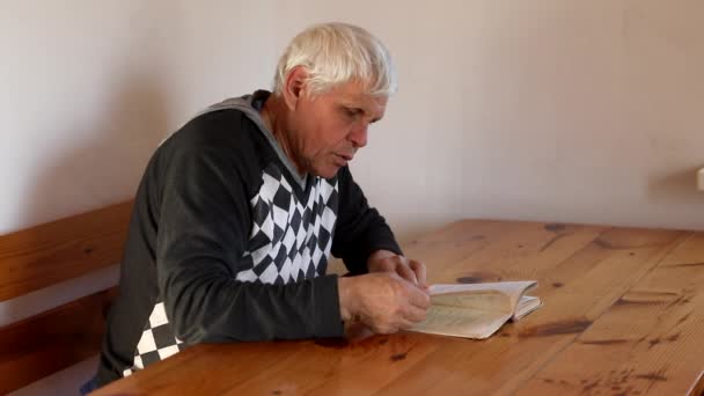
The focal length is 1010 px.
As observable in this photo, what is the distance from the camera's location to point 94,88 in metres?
2.26

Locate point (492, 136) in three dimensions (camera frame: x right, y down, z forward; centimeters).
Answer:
(37, -16, 266)

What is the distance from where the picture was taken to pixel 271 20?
287 cm

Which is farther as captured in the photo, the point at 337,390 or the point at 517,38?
the point at 517,38

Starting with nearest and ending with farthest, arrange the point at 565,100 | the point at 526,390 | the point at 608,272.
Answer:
the point at 526,390 < the point at 608,272 < the point at 565,100

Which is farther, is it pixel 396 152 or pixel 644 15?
pixel 396 152

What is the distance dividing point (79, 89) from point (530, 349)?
117 centimetres

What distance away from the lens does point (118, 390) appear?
57.6 inches

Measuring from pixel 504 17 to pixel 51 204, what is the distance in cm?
120

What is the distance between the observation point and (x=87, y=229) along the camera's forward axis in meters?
2.20

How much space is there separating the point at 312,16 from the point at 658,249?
1.18m

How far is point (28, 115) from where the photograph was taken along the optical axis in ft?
6.91

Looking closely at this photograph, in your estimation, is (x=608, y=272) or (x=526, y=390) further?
(x=608, y=272)

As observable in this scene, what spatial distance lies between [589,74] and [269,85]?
0.91m

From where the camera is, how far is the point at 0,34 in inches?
79.7

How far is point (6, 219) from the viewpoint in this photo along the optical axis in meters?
2.07

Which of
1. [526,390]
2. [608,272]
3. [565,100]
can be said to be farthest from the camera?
[565,100]

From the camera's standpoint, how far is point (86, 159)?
2.27m

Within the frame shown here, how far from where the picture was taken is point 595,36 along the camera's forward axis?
8.09 ft

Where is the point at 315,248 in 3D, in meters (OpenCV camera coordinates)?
(-0.07, 0.10, 2.07)

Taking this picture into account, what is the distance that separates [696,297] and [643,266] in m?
0.22

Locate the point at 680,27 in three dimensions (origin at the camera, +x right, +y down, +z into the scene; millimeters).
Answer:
(766, -398, 2363)

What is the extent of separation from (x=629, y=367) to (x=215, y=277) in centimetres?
66
